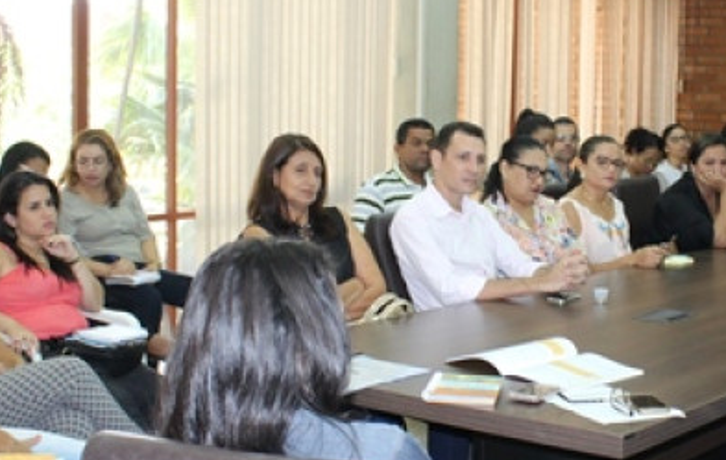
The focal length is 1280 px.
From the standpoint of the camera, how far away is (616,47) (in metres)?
10.4

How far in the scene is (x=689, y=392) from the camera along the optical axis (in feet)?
9.87

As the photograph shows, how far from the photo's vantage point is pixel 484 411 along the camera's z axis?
2821 mm

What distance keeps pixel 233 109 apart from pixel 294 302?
18.4 feet

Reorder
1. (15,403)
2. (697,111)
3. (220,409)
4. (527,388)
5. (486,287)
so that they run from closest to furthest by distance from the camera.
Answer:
(220,409), (527,388), (15,403), (486,287), (697,111)

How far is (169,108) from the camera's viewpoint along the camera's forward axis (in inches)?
289

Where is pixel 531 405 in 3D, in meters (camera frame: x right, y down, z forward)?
(0.38, 0.40, 2.87)

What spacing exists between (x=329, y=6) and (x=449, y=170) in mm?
3448

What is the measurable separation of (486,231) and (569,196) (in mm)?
921

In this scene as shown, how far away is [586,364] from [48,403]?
4.72 feet

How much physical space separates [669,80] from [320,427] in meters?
9.93

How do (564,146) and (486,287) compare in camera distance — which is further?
(564,146)

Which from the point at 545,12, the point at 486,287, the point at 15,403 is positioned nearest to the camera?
the point at 15,403

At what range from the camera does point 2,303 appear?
4.33 metres

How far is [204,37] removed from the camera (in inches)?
280

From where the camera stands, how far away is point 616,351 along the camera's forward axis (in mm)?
3448

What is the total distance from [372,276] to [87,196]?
5.36ft

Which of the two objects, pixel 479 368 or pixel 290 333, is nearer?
pixel 290 333

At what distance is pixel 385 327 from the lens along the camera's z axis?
12.4 feet

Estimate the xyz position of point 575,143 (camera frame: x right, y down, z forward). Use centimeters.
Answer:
(141, -58, 836)

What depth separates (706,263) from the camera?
530 centimetres

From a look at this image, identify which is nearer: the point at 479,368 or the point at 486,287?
the point at 479,368

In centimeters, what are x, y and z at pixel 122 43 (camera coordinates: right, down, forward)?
(-130, -102, 714)
